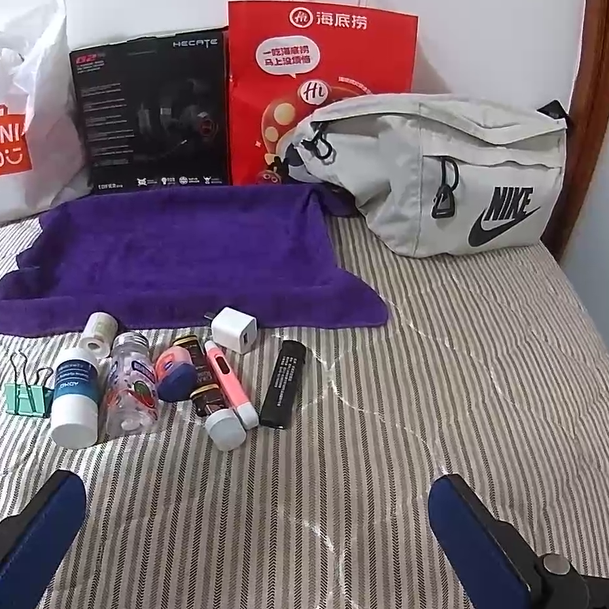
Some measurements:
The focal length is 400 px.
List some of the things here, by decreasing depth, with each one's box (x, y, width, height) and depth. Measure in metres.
1. black headphone box: [71, 29, 159, 164]; 0.444 m
2. red paper bag: [228, 1, 189, 183]; 0.373 m
3. white Nike bag: [277, 94, 289, 163]; 0.352 m
4. white power adapter: [211, 307, 47, 47]; 0.322 m
5. teal binder clip: [3, 351, 51, 67]; 0.292 m
6. clear plastic bottle: [104, 332, 54, 107]; 0.269 m
7. white bottle: [50, 347, 51, 102]; 0.258 m

